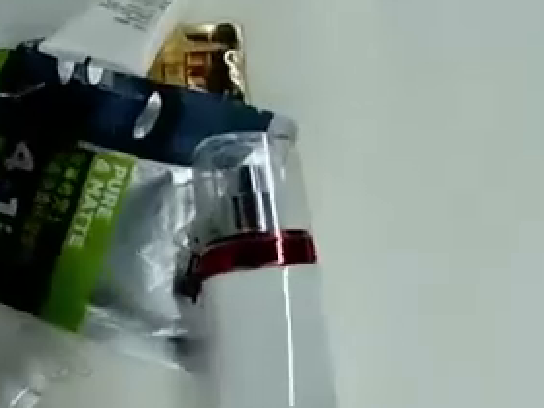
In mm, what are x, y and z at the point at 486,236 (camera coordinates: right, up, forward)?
(114, -14, 195)

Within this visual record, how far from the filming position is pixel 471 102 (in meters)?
0.224

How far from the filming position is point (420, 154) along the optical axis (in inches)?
7.94

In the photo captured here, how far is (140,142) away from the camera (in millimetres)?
167

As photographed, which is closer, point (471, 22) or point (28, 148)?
point (28, 148)

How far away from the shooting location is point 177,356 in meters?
0.146

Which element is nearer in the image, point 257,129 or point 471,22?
point 257,129

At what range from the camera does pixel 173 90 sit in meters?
0.177

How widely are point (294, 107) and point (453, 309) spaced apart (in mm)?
123

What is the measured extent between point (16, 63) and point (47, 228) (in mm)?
92

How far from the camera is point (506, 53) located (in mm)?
252

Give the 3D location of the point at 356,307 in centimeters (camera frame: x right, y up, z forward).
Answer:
(3.7, -4.3, 16.9)

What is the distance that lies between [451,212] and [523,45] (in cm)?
18.5

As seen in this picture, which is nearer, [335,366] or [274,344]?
[274,344]

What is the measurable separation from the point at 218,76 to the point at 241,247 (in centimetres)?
9.6

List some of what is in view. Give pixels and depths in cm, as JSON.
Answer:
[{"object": "white table", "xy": [525, 138], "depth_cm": 22.7}, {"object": "frosted bottle", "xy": [261, 370], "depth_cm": 11.9}]

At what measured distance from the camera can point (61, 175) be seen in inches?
6.11

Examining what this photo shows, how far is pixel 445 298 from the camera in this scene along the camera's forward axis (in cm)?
17.9
